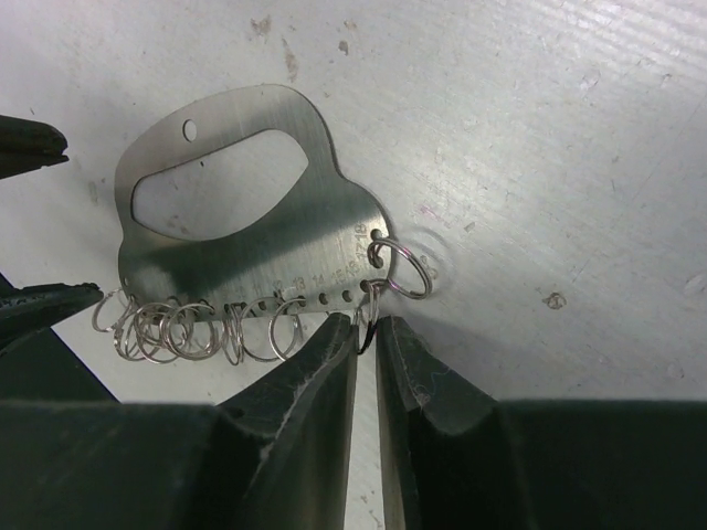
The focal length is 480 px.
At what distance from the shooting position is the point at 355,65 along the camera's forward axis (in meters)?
0.141

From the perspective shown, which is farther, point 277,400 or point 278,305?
point 278,305

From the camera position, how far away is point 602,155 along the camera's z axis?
0.112 m

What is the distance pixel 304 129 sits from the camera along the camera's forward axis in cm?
15.7

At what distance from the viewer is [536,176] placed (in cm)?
12.1

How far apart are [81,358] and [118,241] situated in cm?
9.6

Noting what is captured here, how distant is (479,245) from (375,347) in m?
0.054

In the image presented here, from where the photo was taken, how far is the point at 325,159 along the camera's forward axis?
0.507 feet

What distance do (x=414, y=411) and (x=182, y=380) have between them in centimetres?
18.7

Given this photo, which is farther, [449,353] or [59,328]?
[59,328]

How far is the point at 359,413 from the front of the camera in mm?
175

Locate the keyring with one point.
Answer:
(241, 243)

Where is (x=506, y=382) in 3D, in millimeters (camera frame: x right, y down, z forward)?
(45, 35, 140)

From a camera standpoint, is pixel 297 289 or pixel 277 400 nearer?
pixel 277 400

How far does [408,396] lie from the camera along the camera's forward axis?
0.082 m

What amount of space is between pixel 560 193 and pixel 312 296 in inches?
3.56

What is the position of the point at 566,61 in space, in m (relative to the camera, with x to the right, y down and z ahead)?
(0.051, -0.048, 0.111)

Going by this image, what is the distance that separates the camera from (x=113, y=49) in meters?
0.198
